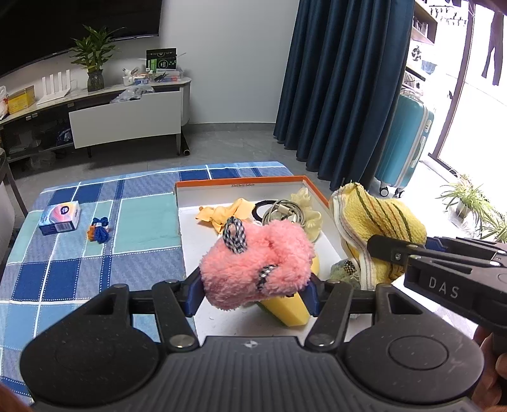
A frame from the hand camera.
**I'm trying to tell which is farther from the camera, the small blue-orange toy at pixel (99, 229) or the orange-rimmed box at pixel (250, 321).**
The small blue-orange toy

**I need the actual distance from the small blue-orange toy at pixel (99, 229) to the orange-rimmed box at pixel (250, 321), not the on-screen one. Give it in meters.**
0.248 meters

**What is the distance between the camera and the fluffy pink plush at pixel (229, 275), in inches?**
4.5 inches

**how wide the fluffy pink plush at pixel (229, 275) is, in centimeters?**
6.1 centimeters

